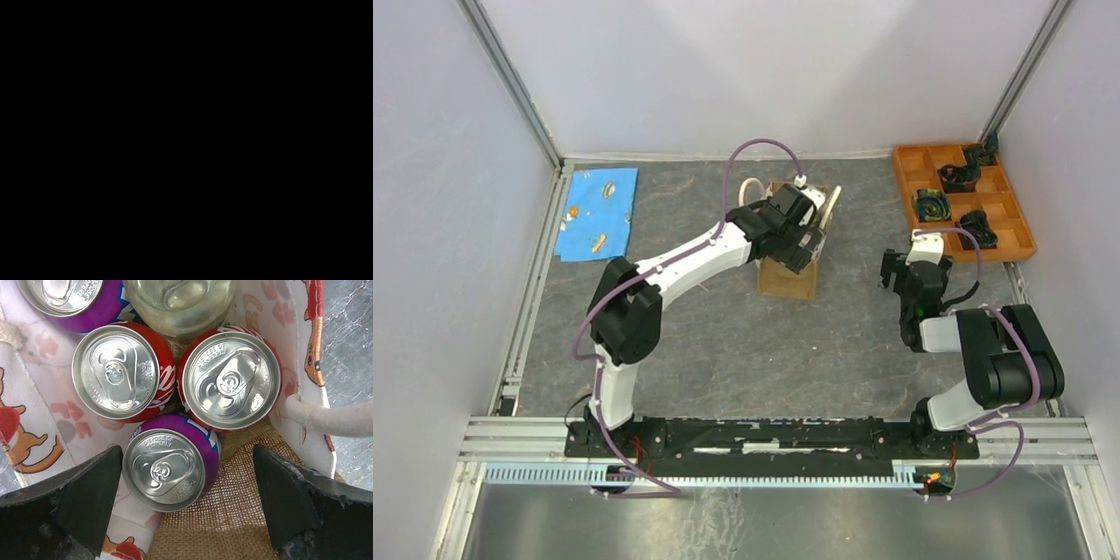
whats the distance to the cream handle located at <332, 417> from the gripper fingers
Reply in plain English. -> My estimate: 8.5cm.
